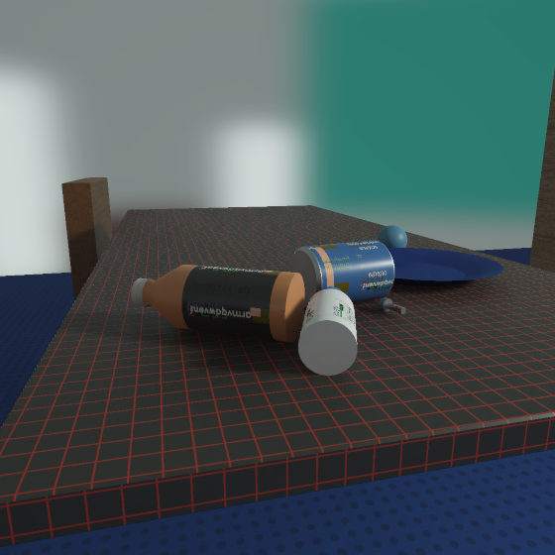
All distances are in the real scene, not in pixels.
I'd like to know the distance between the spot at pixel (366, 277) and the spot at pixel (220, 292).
187 millimetres.

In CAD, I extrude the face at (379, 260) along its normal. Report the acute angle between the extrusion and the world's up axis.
57°.

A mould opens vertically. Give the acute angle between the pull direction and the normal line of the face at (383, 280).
82°.

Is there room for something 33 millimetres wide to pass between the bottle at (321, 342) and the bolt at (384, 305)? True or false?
True.

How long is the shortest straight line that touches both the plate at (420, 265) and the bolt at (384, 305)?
76 millimetres.

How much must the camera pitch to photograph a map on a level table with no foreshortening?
76°.

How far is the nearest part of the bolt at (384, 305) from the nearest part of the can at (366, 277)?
14 millimetres.

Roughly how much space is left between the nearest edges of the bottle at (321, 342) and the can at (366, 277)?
10 millimetres.

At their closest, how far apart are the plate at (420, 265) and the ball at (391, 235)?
11 millimetres.

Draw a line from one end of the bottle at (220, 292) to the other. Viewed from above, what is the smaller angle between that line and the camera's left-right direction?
19°.

